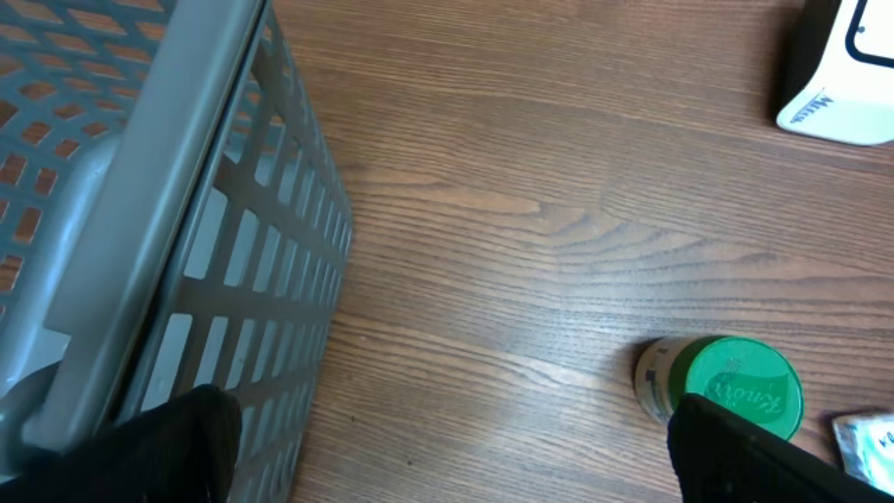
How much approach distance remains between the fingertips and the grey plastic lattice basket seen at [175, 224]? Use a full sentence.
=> The fingertips would draw level with the grey plastic lattice basket seen at [175, 224] after a forward move of 0.7 cm.
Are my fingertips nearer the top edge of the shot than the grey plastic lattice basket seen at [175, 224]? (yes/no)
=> No.
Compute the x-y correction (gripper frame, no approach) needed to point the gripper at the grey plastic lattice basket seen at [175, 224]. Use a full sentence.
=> The sideways and vertical offset from the gripper's axis to the grey plastic lattice basket seen at [175, 224] is 5.0 cm to the left and 4.0 cm up.
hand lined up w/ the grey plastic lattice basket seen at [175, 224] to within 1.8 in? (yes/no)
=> no
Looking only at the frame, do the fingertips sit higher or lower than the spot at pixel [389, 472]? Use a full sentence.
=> In the frame, the fingertips appear higher than the spot at pixel [389, 472].
